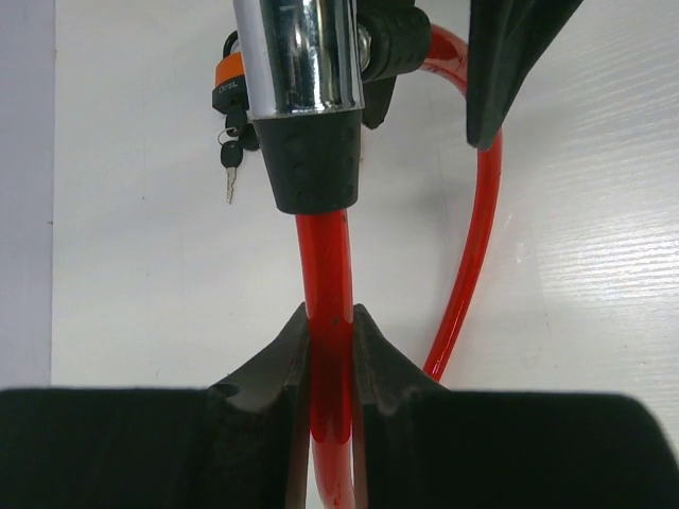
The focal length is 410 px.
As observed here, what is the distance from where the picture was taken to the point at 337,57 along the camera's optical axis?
0.279 feet

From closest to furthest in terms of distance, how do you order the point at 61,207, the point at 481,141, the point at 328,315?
the point at 328,315
the point at 481,141
the point at 61,207

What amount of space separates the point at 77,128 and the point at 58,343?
250 mm

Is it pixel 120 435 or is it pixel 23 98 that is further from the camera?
pixel 23 98

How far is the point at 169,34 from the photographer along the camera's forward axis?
16.52 inches

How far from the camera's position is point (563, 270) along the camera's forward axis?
0.230 meters

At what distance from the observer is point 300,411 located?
0.082 m

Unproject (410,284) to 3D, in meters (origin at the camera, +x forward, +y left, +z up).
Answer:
(0.272, -0.044, -0.016)

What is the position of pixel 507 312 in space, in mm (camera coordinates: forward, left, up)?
(242, -97, -30)

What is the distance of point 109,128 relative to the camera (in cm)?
45.2

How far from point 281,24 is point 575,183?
0.687 ft

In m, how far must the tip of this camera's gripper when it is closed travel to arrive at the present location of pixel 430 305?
0.130

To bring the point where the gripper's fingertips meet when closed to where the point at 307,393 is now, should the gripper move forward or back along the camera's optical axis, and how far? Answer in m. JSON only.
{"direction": "back", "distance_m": 0.053}

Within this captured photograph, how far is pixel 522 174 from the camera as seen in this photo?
24.6 centimetres

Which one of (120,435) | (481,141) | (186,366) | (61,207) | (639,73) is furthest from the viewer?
(61,207)

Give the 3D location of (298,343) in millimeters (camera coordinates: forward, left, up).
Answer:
(103, 11, -20)

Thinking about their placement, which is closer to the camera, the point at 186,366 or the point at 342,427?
the point at 342,427

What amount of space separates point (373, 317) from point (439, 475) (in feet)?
0.822

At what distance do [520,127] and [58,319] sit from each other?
19.70 inches

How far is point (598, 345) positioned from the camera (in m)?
0.219

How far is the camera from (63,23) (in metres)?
0.523

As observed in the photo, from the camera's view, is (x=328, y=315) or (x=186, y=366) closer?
(x=328, y=315)

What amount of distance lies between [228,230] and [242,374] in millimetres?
283

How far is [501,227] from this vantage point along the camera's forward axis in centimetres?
24.8

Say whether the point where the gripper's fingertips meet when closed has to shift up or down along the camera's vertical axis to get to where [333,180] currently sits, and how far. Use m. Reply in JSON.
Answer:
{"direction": "up", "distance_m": 0.037}

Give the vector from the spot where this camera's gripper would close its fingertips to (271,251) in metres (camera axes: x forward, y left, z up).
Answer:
(0.179, 0.053, 0.026)

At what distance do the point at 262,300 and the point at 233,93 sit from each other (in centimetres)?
17.1
